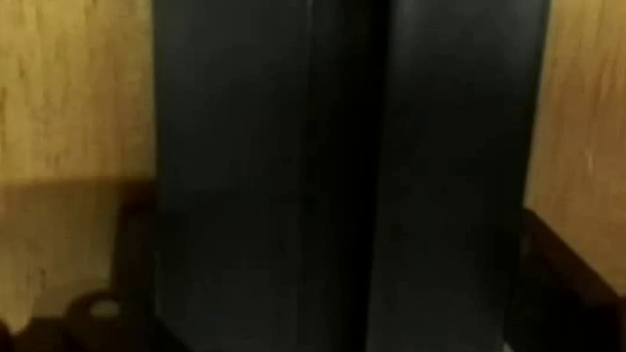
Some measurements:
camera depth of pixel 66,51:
14.7 centimetres
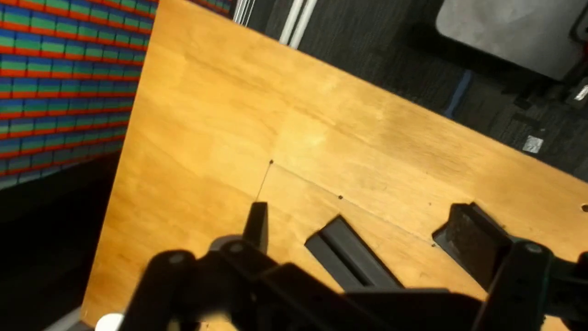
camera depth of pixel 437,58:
108.5 centimetres
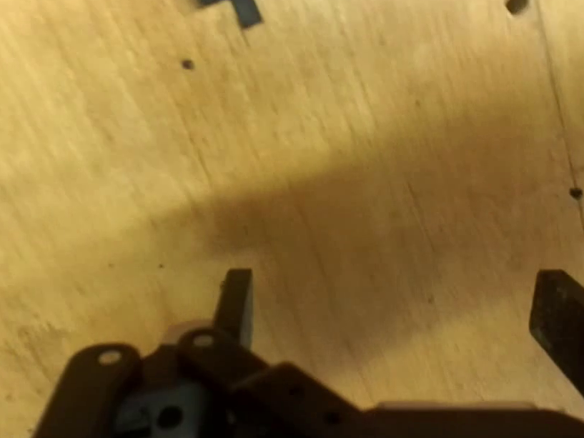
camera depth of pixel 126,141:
20.7 centimetres
